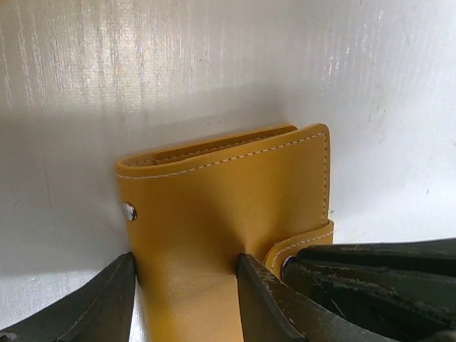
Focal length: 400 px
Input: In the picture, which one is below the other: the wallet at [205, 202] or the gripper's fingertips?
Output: the gripper's fingertips
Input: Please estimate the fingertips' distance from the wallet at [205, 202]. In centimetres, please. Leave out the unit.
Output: 2.8
